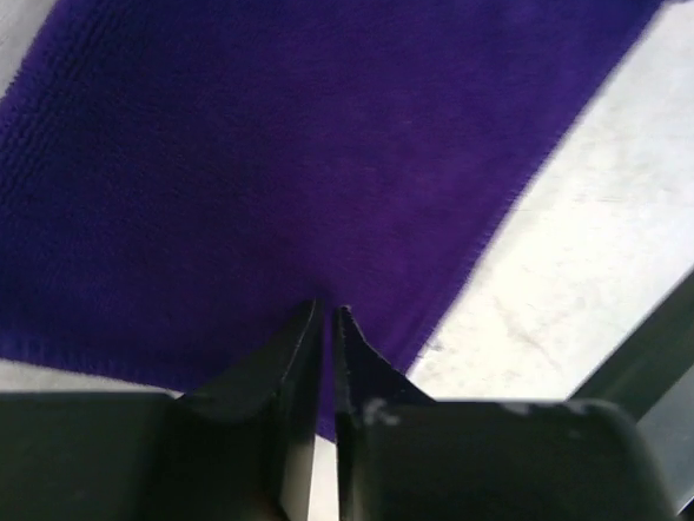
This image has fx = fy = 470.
Q1. Compared with the spot at 671,410, is the spot at 362,197 closer to the camera? Answer yes or no.
A1. Yes.

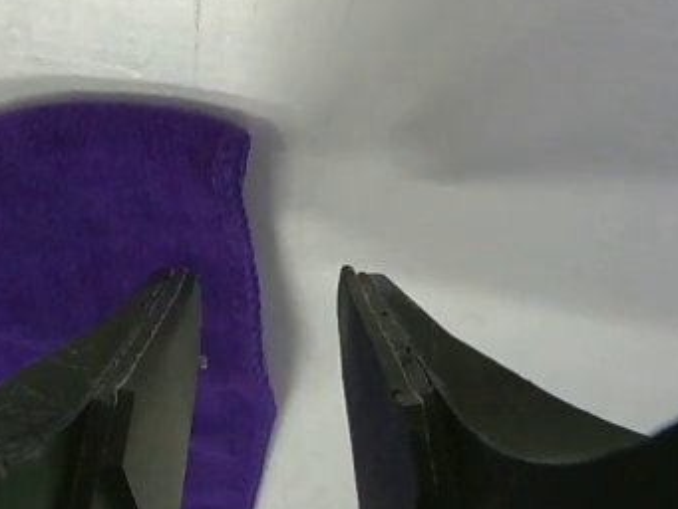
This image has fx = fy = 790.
Q2. Compared with the spot at 394,496, is the spot at 177,102 closer to the camera? Answer yes or no.
A2. No.

